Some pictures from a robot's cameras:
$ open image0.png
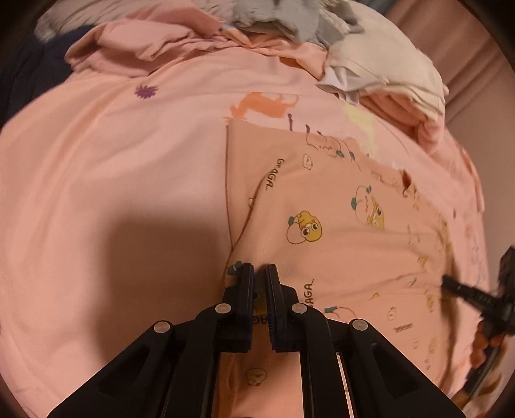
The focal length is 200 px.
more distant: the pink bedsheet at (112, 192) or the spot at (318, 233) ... spot at (318, 233)
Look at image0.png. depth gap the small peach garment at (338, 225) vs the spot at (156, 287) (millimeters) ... 55
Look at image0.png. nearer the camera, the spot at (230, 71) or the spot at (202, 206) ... spot at (202, 206)
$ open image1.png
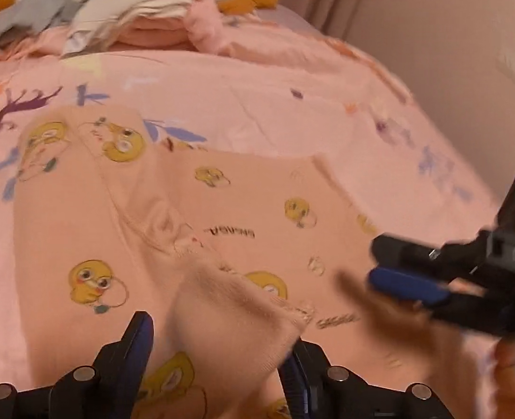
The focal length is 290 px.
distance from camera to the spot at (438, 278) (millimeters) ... 146
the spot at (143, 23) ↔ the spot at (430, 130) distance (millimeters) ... 737
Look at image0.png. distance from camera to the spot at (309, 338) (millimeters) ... 61
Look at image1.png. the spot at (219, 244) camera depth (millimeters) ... 187
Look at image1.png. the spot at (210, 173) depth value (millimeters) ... 228
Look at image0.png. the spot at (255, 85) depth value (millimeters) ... 191
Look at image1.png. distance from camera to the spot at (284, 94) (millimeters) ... 478
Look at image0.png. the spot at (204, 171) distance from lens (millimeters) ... 127
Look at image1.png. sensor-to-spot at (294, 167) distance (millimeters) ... 273
